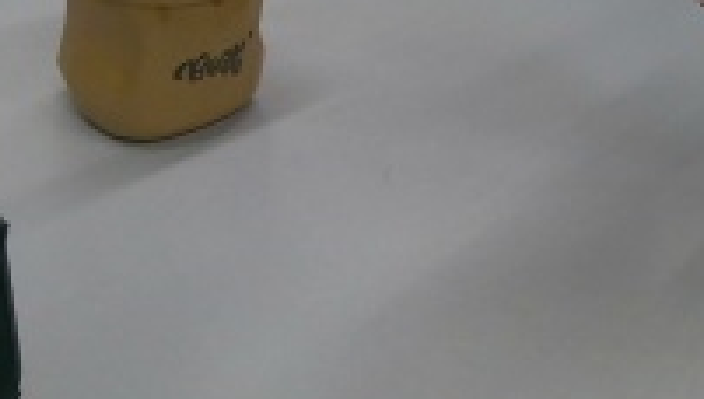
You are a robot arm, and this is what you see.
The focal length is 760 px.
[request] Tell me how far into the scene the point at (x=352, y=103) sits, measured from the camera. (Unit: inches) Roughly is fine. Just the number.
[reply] 14
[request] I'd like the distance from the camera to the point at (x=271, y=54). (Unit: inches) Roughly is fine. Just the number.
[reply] 15
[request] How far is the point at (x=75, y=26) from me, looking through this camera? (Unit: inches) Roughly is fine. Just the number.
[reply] 11
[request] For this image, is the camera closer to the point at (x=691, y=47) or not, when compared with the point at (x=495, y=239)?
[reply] No.
